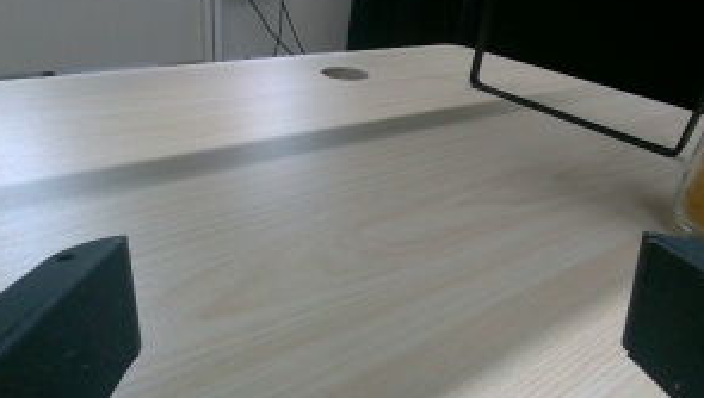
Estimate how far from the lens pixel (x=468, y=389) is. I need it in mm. approximately 184 mm
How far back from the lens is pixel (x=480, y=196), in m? approximately 0.331 m
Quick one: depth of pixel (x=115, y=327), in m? approximately 0.082 m
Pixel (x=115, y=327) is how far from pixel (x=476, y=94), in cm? approximately 51.7 cm
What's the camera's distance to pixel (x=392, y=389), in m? approximately 0.180 m
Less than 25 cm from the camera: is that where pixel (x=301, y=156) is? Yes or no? no
